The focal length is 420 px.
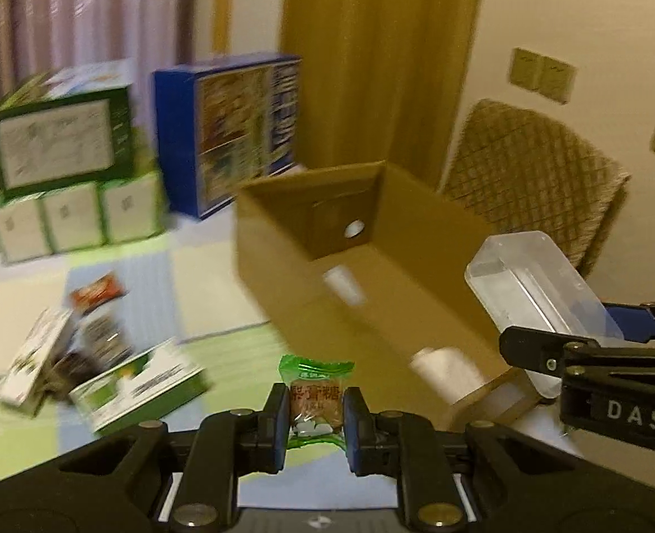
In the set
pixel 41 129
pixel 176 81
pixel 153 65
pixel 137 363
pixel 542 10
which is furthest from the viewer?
pixel 153 65

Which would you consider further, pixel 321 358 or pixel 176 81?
pixel 176 81

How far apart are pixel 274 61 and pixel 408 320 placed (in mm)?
467

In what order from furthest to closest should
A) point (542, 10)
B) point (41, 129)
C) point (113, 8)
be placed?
point (113, 8) > point (542, 10) > point (41, 129)

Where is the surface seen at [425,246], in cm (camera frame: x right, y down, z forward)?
(12.3, -2.6, 52.0)

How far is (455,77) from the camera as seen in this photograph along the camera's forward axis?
3.107ft

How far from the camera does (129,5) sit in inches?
44.77

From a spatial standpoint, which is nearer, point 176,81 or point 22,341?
point 22,341

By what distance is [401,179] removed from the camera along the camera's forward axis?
0.52m

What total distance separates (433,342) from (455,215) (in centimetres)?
14.7

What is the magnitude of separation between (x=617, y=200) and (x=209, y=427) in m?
0.86

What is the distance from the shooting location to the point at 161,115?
1.785 ft

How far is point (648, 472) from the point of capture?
643 millimetres

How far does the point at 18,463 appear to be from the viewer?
262 mm

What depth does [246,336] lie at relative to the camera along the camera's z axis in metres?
0.44

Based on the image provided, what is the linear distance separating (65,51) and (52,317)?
1.22m

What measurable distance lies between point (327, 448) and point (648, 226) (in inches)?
28.38

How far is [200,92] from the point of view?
0.51m

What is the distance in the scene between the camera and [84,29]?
106.7 cm

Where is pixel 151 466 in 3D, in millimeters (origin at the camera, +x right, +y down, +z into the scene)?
(-37, 41, 75)

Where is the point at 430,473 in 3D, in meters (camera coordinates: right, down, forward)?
(0.020, 0.039, 0.072)

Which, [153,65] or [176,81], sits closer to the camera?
[176,81]

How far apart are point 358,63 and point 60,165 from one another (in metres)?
0.62
